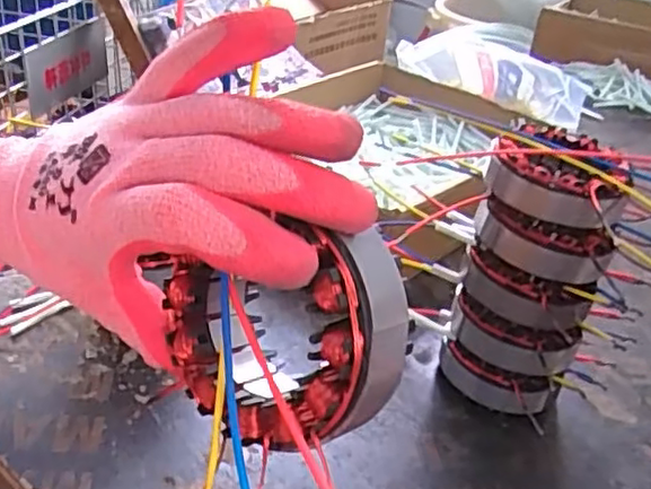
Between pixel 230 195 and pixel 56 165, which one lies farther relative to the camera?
pixel 56 165

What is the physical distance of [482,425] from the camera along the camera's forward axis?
1.762 feet

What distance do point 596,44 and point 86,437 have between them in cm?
104.9

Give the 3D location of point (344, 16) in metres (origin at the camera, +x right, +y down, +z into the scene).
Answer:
(0.045, -0.557, 1.703)

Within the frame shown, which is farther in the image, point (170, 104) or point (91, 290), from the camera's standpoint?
point (91, 290)

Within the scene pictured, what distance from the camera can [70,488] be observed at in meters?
0.44

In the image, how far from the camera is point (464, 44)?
33.61 inches

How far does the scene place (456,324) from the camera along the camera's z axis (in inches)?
21.72

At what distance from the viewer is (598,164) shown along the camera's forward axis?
1.513 feet

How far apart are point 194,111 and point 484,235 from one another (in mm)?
313

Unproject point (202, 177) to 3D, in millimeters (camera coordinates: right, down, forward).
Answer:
(-37, -20, 210)

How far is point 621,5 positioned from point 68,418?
1249 mm

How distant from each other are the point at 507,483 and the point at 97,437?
0.893 feet

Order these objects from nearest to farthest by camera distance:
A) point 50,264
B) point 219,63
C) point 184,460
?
1. point 219,63
2. point 50,264
3. point 184,460

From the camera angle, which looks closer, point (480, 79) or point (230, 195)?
point (230, 195)

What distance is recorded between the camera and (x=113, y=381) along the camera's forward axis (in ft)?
1.70

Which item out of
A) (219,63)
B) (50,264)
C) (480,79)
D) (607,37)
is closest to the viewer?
(219,63)

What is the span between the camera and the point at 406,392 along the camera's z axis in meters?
0.55

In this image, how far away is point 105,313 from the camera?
0.867ft

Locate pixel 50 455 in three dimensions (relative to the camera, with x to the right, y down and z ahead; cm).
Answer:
(-17.9, 13.7, 45.0)

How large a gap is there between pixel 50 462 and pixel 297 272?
0.32 m

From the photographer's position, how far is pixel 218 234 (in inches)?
7.98

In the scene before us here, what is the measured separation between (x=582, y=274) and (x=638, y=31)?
85.9 cm
